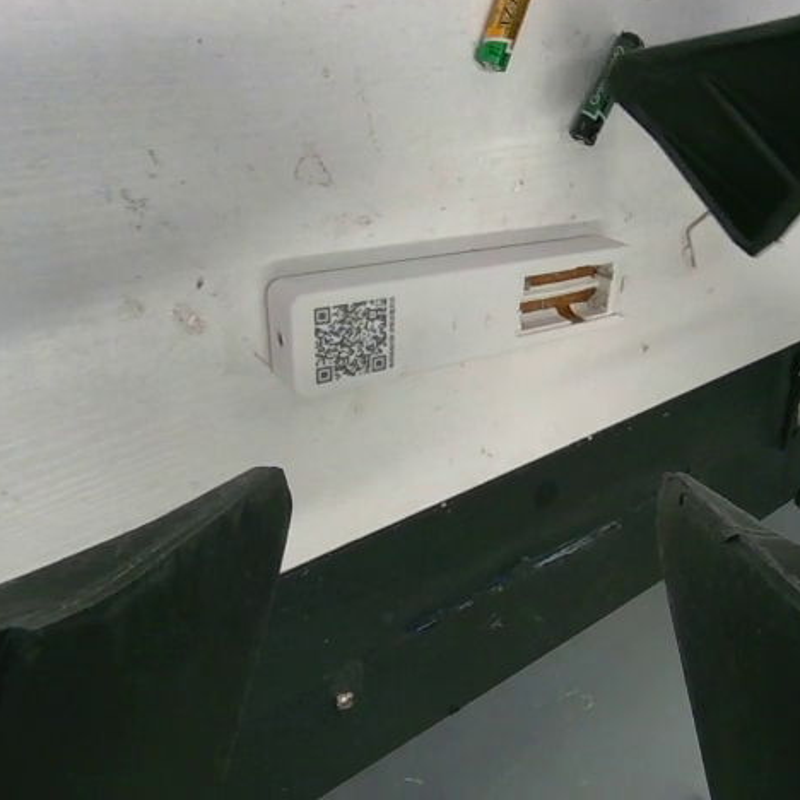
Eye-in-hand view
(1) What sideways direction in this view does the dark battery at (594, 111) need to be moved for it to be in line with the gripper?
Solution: Left.
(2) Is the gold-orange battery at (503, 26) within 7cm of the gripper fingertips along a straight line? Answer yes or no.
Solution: No.
